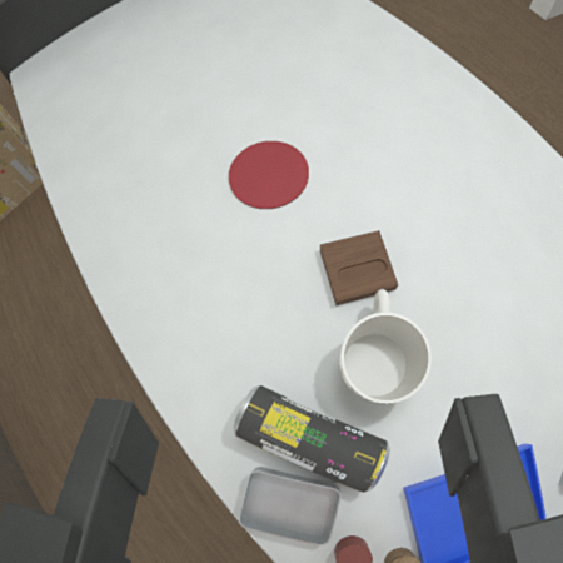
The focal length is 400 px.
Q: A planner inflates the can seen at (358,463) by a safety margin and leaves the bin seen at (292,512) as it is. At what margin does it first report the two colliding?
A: 0.7 cm
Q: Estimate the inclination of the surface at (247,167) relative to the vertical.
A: 90°
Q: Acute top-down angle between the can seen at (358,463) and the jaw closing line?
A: 26°
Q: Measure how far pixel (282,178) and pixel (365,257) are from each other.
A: 13.6 cm
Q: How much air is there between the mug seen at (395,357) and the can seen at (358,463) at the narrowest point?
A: 2.7 cm
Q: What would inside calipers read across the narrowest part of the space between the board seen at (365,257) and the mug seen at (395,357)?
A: 1.1 cm
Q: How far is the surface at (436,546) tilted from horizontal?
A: 0°
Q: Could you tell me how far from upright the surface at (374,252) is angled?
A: 89°
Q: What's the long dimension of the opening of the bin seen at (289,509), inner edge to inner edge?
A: 8.3 cm
